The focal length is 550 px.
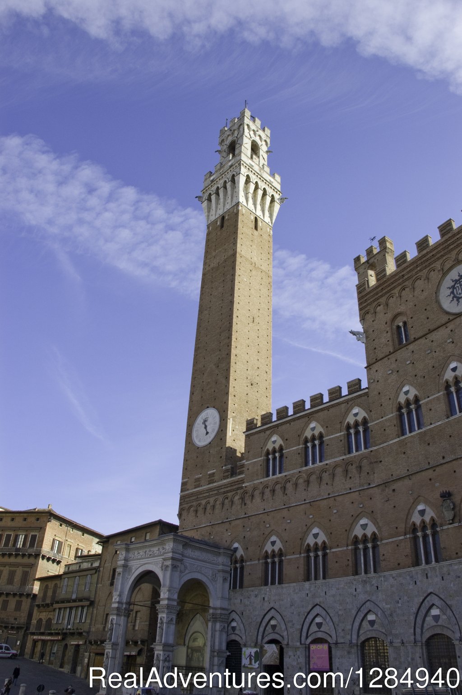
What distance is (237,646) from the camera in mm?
28625

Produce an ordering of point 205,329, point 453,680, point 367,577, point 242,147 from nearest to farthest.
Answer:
point 453,680
point 367,577
point 205,329
point 242,147

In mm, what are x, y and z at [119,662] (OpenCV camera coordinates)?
(-5469, 15497, 27250)

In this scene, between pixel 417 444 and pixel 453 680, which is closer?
pixel 453 680

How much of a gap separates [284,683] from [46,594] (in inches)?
1133

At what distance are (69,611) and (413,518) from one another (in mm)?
31706

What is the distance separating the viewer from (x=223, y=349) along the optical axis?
1538 inches

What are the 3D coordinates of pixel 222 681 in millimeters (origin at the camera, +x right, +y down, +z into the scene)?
(-436, 16542, 27438)

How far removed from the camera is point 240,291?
41.6m

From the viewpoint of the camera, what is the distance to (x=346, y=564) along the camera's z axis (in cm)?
2502

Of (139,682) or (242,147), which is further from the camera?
(242,147)

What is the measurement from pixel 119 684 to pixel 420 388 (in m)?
19.9

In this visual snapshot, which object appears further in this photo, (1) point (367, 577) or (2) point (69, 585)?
(2) point (69, 585)

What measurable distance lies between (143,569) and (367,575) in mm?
11999

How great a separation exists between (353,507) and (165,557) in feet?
32.3

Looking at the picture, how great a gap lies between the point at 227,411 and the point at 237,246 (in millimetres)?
14362

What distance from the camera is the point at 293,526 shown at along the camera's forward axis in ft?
93.0

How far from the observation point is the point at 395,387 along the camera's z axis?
2608 centimetres

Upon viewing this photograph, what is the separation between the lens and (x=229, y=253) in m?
43.9

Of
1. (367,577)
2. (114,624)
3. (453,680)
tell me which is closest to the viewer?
(453,680)

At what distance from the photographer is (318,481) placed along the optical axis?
92.1ft

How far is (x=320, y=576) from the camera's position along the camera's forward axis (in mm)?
26062

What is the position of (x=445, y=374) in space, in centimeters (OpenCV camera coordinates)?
(919, 117, 2380)
